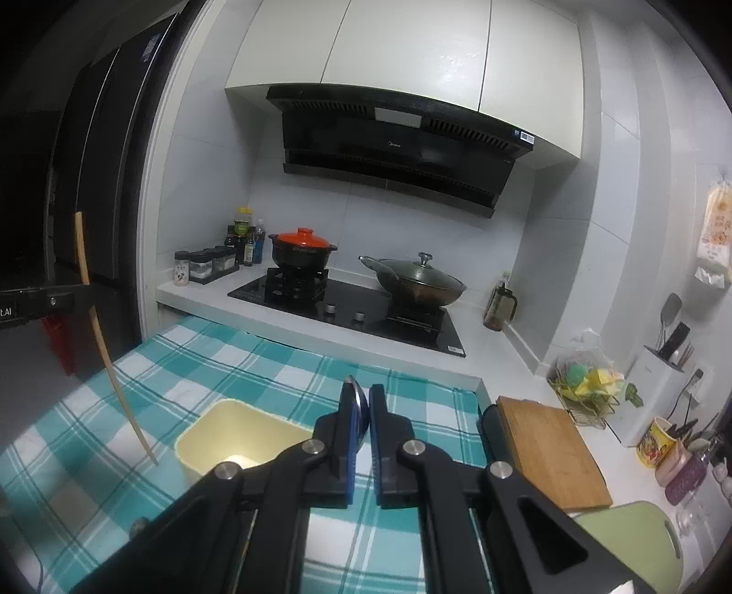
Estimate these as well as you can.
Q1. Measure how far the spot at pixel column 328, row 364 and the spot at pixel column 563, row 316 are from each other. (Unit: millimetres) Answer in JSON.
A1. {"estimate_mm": 679}

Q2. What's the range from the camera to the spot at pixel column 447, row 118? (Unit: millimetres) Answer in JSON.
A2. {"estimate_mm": 650}

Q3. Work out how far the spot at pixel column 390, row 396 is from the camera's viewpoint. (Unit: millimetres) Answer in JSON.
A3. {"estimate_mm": 622}

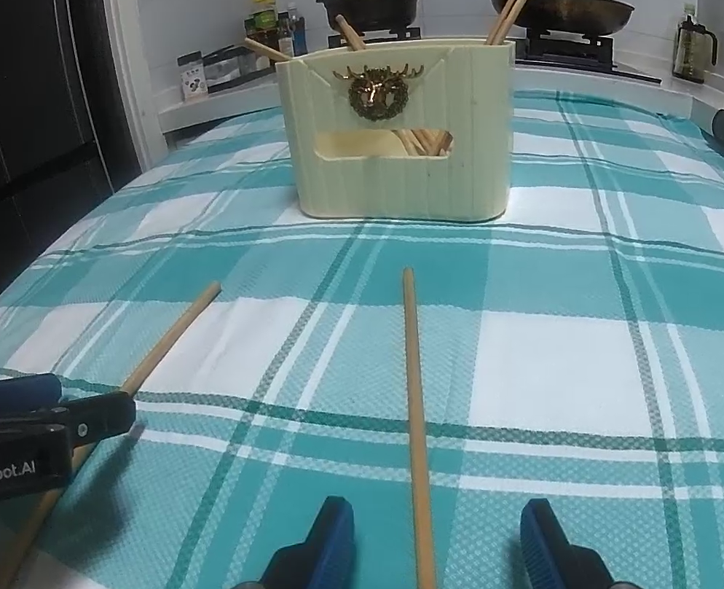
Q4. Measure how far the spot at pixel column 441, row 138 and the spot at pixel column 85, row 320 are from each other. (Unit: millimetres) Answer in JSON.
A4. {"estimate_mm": 276}

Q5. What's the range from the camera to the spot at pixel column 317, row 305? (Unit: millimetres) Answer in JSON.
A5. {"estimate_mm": 242}

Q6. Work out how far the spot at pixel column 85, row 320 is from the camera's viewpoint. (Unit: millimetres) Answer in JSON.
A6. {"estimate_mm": 285}

